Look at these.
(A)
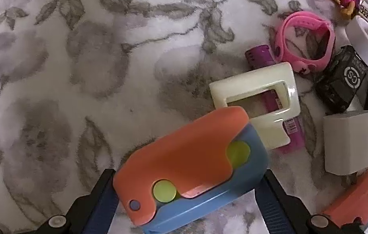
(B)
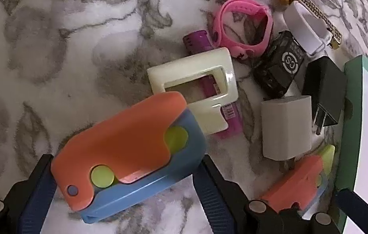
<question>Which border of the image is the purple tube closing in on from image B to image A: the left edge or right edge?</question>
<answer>right edge</answer>
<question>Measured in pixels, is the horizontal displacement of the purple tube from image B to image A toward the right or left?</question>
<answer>right</answer>
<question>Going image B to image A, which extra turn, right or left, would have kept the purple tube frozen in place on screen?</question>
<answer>right</answer>
